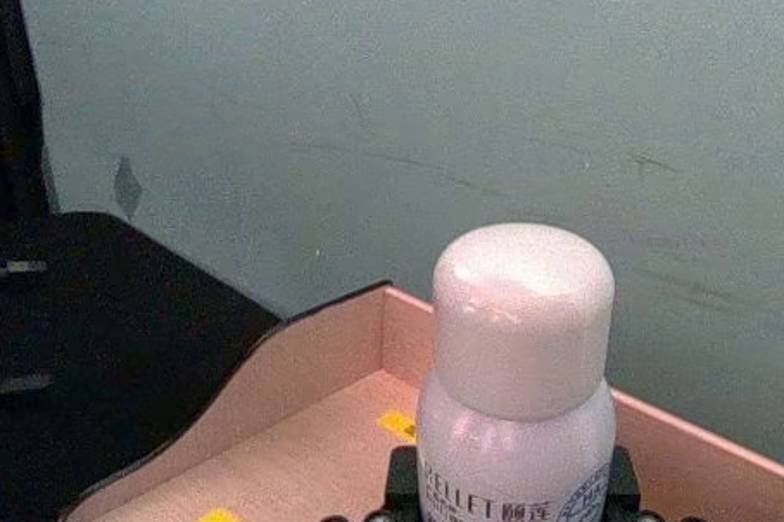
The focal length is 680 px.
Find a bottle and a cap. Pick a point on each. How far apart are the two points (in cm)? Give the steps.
Bottle: pixel (513, 413), depth ≈ 12.0 cm
Cap: pixel (522, 291), depth ≈ 11.2 cm
Gap across the image ≈ 2.2 cm
Depth gap = 12.0 − 11.2 = 0.8 cm
Distance = √(gap across the image² + depth gap²) = √(2.2² + 0.8²) = 2.3 cm
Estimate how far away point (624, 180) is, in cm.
36.8
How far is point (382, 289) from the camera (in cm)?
38.4
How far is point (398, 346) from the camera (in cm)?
39.1
